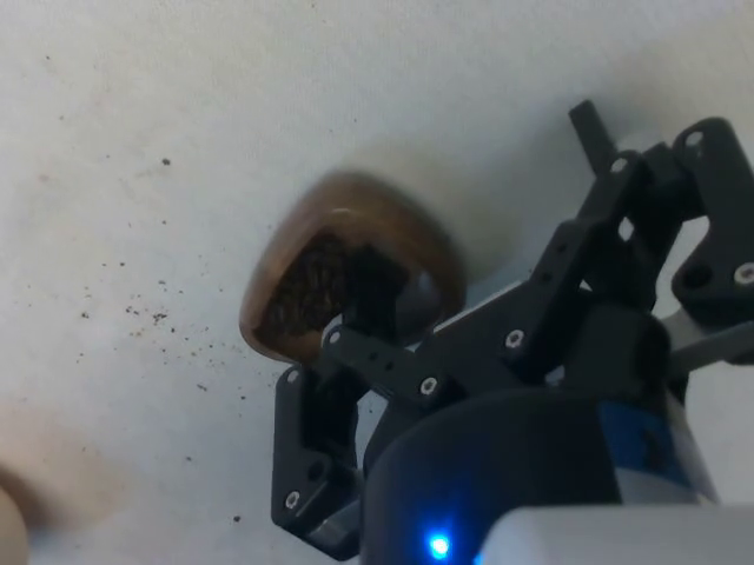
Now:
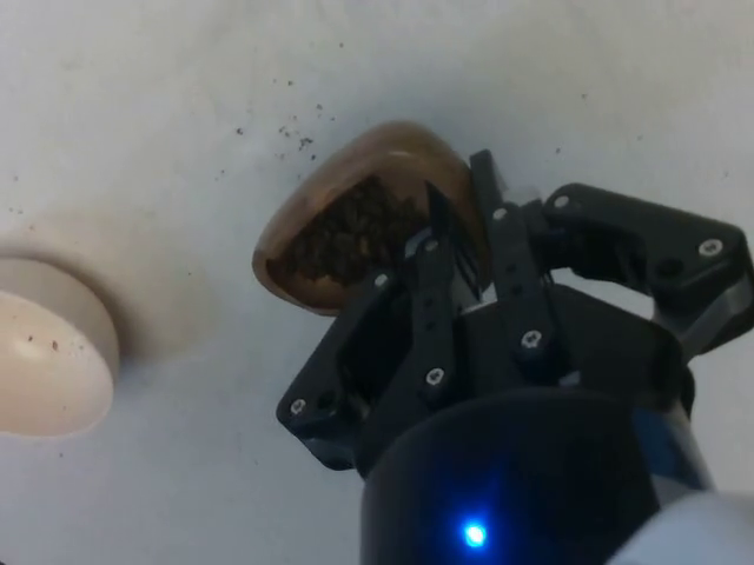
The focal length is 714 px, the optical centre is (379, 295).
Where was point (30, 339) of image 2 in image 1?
out of view
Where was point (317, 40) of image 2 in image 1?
[135, 225]
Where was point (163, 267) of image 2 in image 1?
[54, 447]
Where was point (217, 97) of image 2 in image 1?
[49, 290]
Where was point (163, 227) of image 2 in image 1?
[40, 413]
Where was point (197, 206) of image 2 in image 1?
[67, 390]
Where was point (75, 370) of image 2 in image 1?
out of view
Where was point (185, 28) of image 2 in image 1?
out of view
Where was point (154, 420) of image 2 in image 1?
out of view
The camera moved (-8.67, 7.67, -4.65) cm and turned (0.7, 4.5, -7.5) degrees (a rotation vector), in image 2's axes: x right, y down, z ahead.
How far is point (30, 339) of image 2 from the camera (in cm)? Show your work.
Match in image 1: out of view, so can't triangulate
Depth by eye ≈ 45.1 cm
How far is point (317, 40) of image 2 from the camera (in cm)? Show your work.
Match in image 1: (135, 225)
Lens distortion: small
Corrected for the turn = (135, 225) rotated by (-0.7, -4.5, 7.5) degrees = (82, 196)
Shift in x = 82 − 317 = -235 px
Pixels from centre = 82 − 379 = -297 px
Depth = (focal length × move right − pixels from centre × move ahead) ÷ shift = (714 × (-8.67) − (-297) × (-4.65)) ÷ (-235) = (-6190.38 − 1381.05) ÷ (-235) = -7571.43 ÷ (-235) = 32.2 cm
